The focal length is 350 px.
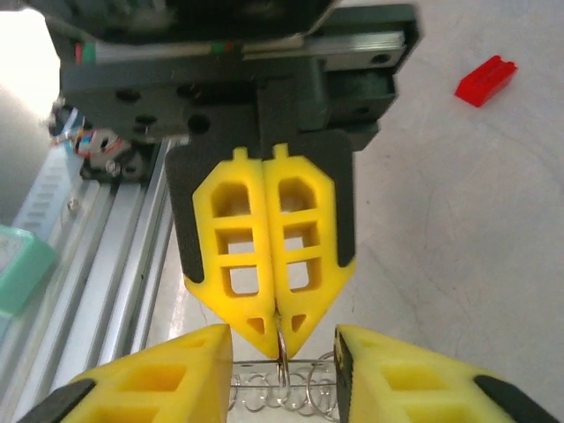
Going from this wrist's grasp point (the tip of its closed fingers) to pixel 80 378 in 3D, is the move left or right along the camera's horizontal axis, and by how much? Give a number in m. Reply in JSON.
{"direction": "left", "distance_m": 0.039}

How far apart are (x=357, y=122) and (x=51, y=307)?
27.5 centimetres

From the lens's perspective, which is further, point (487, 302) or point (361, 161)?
point (361, 161)

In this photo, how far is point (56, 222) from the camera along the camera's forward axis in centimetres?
31.5

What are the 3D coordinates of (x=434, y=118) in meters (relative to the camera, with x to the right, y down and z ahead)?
(0.166, -0.100, 0.367)

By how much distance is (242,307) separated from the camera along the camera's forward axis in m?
0.100

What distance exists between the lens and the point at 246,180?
9.5 centimetres

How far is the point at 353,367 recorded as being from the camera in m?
0.071

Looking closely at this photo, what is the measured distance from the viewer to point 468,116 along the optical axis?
366 millimetres

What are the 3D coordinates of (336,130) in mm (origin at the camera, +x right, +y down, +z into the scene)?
(16, -23, 96)

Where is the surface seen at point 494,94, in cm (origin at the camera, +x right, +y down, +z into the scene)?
(24.1, -13.1, 38.1)

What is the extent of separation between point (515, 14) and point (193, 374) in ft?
1.981

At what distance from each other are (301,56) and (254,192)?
0.042 meters

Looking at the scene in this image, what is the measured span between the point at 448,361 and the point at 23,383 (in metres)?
0.292

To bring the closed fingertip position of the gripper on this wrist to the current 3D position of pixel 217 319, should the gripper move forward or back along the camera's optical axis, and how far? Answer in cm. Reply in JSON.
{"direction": "forward", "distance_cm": 17.0}

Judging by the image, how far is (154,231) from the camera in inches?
12.21

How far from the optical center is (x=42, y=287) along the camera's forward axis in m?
0.280

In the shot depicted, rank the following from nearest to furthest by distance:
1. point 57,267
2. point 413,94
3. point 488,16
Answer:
point 57,267 < point 413,94 < point 488,16

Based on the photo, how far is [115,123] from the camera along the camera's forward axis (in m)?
0.106

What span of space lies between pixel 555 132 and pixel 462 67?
12.8 cm

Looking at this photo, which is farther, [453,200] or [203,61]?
[453,200]

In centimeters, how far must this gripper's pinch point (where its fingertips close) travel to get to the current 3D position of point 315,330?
17.2

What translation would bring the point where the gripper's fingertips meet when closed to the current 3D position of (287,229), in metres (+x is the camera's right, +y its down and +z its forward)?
(0.001, -0.030, 0.007)

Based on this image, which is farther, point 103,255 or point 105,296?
point 103,255

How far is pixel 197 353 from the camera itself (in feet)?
0.241

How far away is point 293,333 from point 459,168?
0.292 meters

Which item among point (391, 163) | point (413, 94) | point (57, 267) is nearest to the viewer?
point (57, 267)
